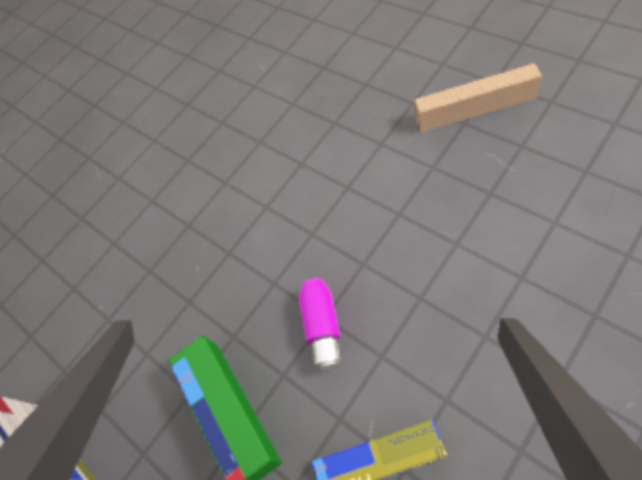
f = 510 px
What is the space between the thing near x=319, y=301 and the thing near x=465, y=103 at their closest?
0.11 m

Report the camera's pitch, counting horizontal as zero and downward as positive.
61°

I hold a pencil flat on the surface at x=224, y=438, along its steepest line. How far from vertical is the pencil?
90°

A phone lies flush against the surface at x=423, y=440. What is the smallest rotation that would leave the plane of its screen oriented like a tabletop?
0°

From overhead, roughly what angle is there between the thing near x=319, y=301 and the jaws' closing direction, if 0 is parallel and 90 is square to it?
80°

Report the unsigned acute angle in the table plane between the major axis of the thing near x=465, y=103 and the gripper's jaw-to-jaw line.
11°

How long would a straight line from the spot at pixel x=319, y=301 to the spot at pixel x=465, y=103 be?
0.14 m

